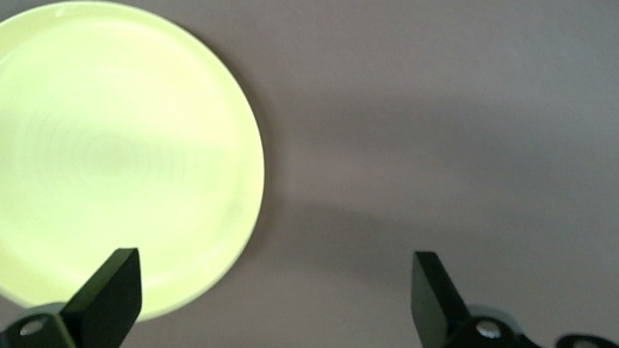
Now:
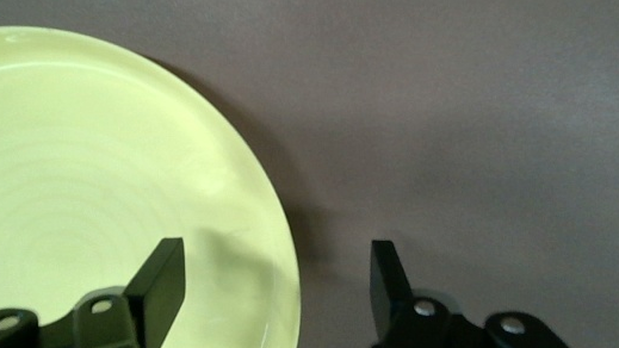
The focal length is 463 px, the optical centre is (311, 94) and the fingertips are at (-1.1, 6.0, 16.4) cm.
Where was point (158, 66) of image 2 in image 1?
[179, 29]
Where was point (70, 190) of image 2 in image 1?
[114, 107]
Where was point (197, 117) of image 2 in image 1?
[208, 69]
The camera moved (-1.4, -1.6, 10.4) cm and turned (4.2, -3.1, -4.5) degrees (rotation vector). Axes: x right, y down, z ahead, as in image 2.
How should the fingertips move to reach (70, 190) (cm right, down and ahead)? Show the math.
Same point in image 1: (114, 107)
Lens distortion: small
Corrected for the turn = (114, 107) rotated by (-4.2, 3.1, 4.5) degrees = (141, 126)
Parallax in x = 141 − 70 = 71 px
Pixels from centre = 141 − 311 = -170 px
Depth = (focal length × move right − pixels from centre × move ahead) ÷ parallax = (463 × (-1.4) − (-170) × 10.4) ÷ 71 = (-648.2 − (-1768)) ÷ 71 = 1119.8 ÷ 71 = 15.8 cm
Right of the camera = (x − centre x) × depth ÷ focal length = (70 − 311) × 15.8 ÷ 463 = -8.2 cm
Down from the camera = (y − centre y) × depth ÷ focal length = (190 − 94) × 15.8 ÷ 463 = 3.3 cm
Offset = (right, down, depth) − fingertips = (-8.2, 3.3, 15.8) − (-1.1, 6.0, 16.4) = (-7.1, -2.7, -0.6) cm
Between the fingers? no
